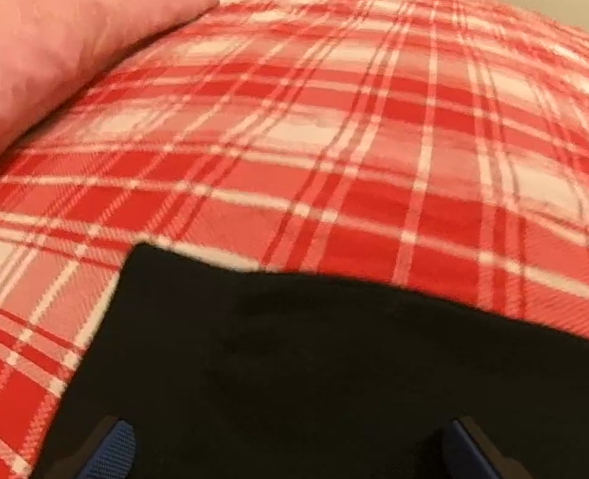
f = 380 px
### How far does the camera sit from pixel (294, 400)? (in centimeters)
10.8 cm, roughly.

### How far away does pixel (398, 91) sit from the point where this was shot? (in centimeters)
Close to 28.0 cm.

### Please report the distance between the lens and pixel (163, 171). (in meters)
I'd say 0.215 m.

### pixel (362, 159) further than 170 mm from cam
Yes

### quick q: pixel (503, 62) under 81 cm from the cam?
Yes

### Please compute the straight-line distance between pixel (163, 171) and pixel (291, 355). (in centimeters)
Straight line: 14.8 cm.

